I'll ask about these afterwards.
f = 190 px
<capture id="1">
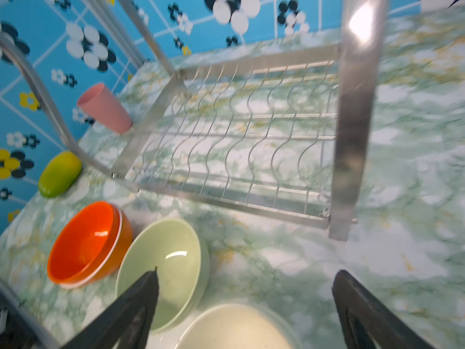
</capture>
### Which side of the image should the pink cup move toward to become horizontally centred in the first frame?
right

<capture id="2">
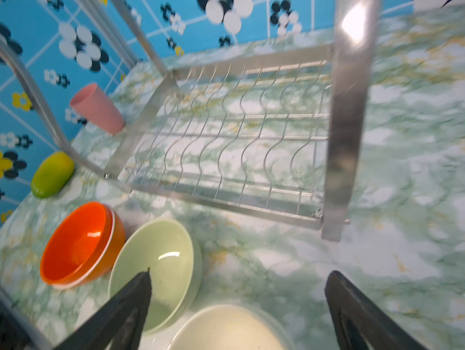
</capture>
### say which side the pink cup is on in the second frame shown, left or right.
left

